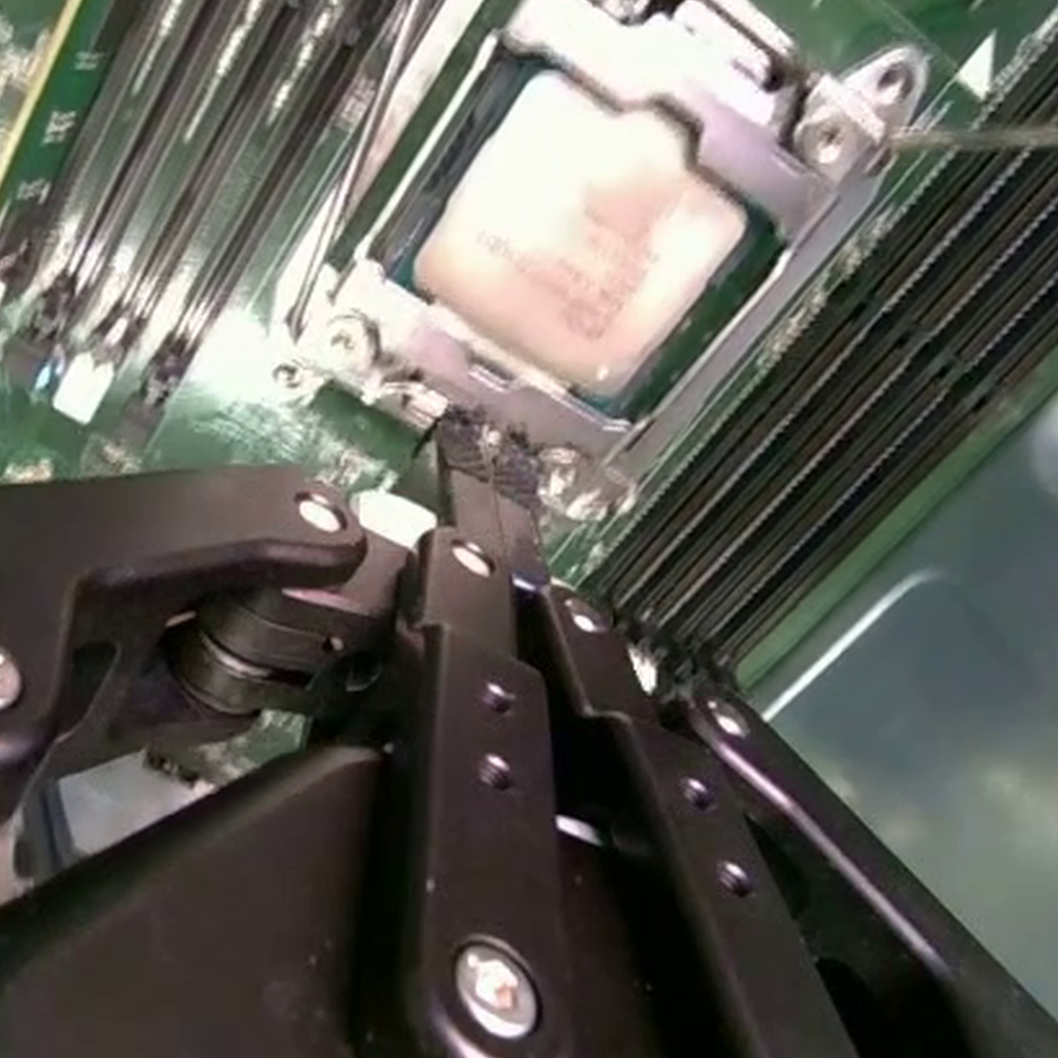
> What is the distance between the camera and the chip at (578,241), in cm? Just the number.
16.5
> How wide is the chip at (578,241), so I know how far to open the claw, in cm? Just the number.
4.4
